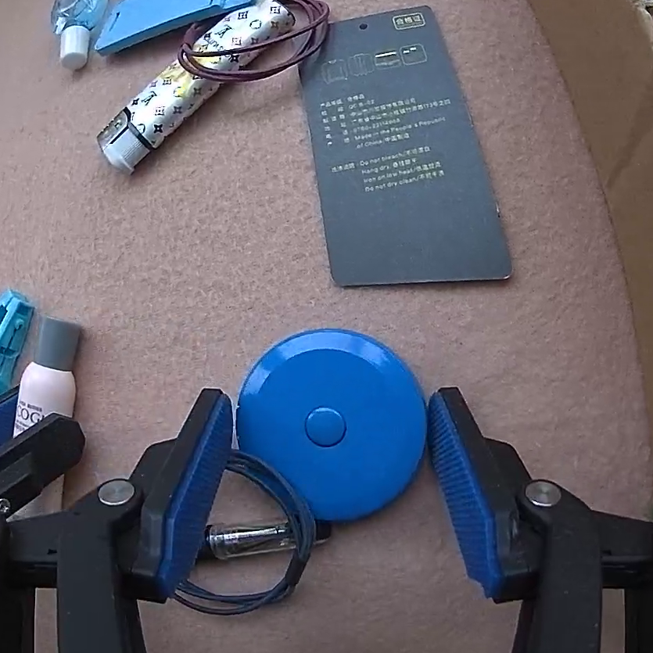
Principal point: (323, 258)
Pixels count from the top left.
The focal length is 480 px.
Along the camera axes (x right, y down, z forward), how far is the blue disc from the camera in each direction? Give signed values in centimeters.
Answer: [0.1, 3.1, 11.4]
